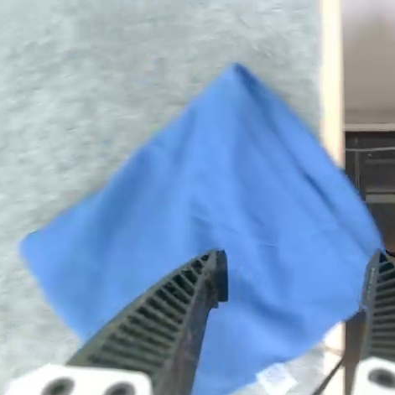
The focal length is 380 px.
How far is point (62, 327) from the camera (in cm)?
26.6
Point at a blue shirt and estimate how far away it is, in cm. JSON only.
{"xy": [227, 218], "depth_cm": 24.1}
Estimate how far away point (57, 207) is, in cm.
26.8
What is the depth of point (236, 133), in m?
0.24
